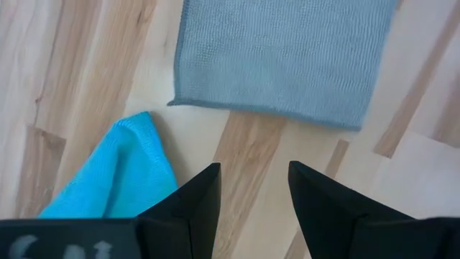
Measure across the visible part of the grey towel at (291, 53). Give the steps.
Actual size ~ 15.6 cm
Endpoints: (179, 38), (378, 65)
Size in pixels = sqrt((378 - 179)**2 + (65 - 38)**2) = 201 px
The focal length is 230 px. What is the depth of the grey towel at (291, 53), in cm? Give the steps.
Depth = focal length * actual size / size in pixels = 230 * 15.6 / 201 = 17.9 cm
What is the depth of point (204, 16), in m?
0.183
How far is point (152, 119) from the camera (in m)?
0.198
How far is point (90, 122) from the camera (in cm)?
20.4
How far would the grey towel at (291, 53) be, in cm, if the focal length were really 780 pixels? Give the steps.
Depth = focal length * actual size / size in pixels = 780 * 15.6 / 201 = 60.5 cm
